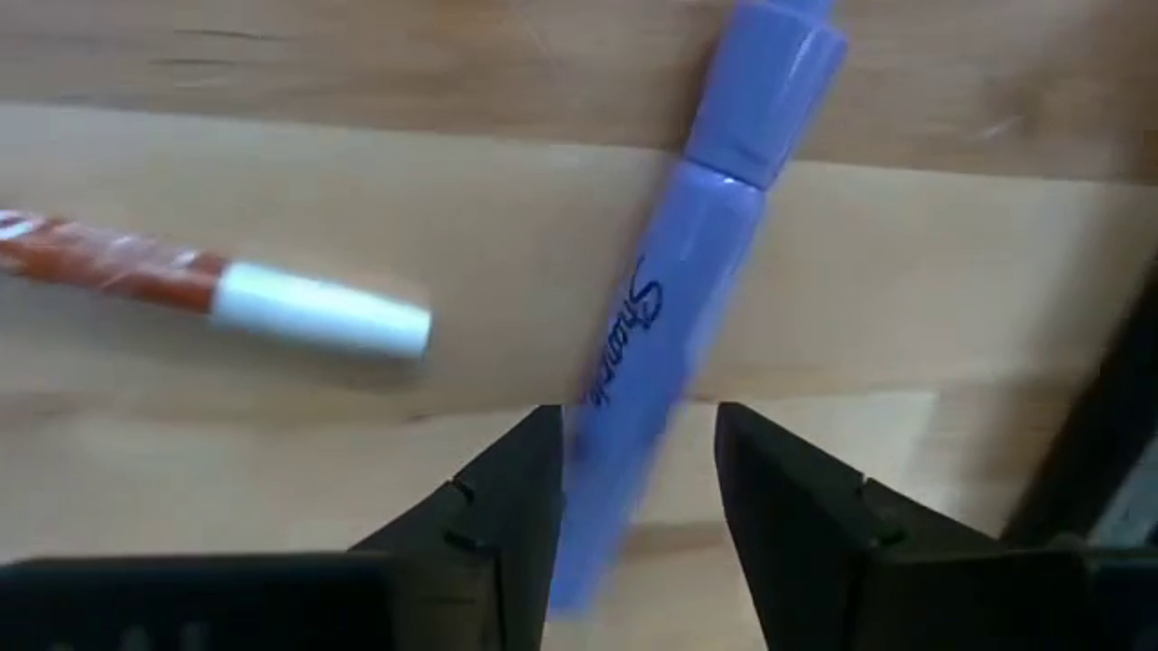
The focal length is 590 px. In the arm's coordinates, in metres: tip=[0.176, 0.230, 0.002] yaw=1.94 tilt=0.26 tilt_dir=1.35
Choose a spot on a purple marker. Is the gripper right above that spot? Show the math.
Purple marker: pixel (782, 51)
Where the gripper would land: (639, 409)
Error right in the image ≈ 0.020 m
Error up in the image ≈ 0.063 m
Image right, in the arm's axes = (cos(yaw), sin(yaw)) = (cos(1.94), sin(1.94)) = (-0.361, 0.933)
Image up, in the arm's axes = (-sin(yaw), cos(yaw)) = (-0.933, -0.361)
Move = error right × image right + error up × image up = 0.020 × (-0.361, 0.933) + 0.063 × (-0.933, -0.361) = (-0.066, -0.004) m
New position = tip + move = (0.176, 0.230) + (-0.066, -0.004) = (0.110, 0.226) m
Distance to move = √((-0.066)² + (-0.004)²) = 0.066 m
Lined up (within 0.02 m)? 0.066 ≥ 0.02, so no
